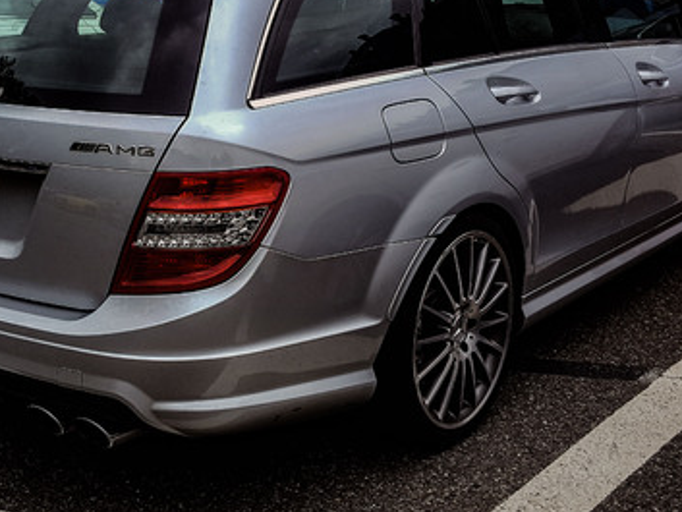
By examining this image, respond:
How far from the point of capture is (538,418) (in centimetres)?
370

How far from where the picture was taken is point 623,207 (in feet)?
13.6

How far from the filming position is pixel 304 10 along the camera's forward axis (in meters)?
2.93

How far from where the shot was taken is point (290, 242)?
2686 mm

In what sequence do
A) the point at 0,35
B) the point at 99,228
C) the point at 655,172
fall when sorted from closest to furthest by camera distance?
the point at 99,228 → the point at 0,35 → the point at 655,172

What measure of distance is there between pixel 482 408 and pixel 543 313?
455mm

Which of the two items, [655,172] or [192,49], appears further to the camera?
[655,172]

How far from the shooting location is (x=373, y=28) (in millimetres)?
3138

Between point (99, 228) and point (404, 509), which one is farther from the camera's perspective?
point (404, 509)

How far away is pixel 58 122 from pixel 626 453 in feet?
6.53

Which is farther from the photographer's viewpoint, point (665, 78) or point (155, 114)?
point (665, 78)

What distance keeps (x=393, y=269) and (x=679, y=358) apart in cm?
170

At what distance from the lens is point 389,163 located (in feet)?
9.69

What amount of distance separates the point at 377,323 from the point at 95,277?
779 millimetres

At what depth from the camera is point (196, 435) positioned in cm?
270

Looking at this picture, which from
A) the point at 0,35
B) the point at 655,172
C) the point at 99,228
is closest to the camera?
the point at 99,228

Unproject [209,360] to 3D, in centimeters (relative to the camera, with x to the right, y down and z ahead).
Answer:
(-32, 25, 263)

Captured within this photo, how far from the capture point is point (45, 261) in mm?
2704

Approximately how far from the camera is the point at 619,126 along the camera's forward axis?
4.00 m

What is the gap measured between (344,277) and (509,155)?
2.75 ft

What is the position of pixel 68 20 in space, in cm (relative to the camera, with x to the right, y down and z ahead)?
(-75, -65, 294)

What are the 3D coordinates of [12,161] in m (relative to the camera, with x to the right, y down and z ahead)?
(-0.83, -0.24, 2.72)

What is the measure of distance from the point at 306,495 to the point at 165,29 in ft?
4.55
